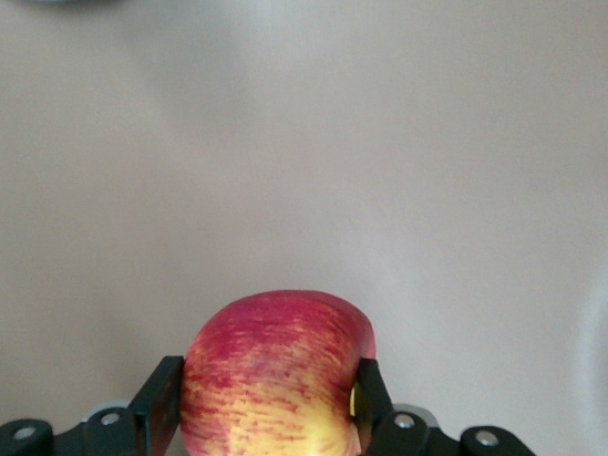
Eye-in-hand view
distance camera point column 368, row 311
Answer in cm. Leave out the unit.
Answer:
44.0
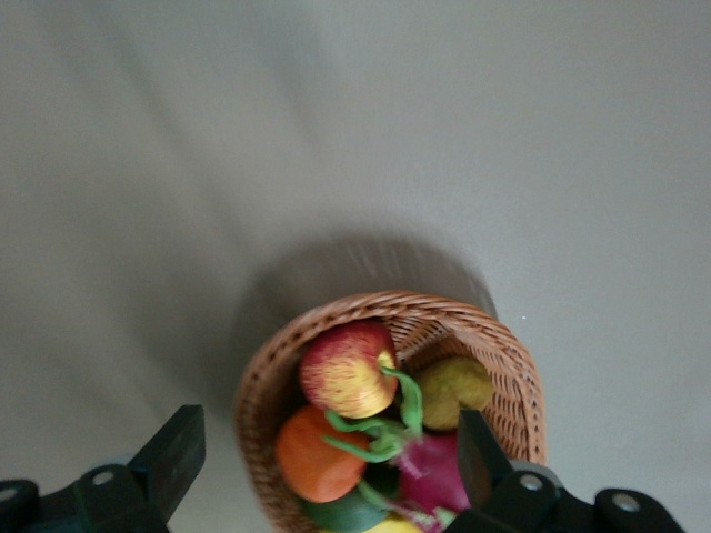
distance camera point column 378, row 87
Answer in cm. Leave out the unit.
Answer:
30.4
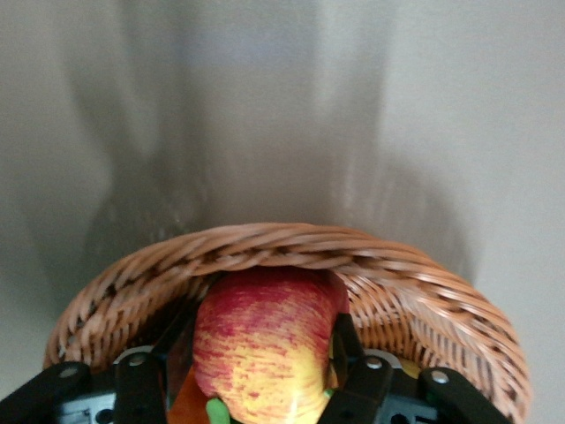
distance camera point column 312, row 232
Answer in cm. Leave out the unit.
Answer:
13.0
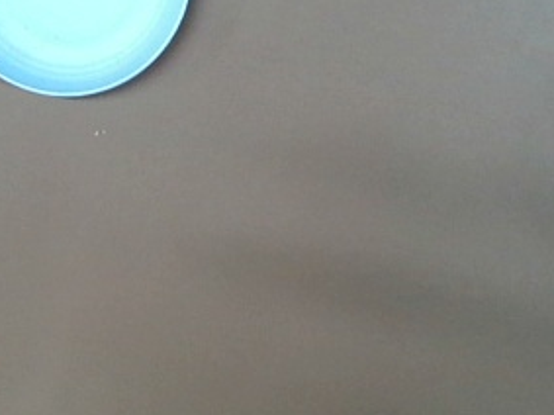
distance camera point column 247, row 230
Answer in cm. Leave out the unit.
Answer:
65.4
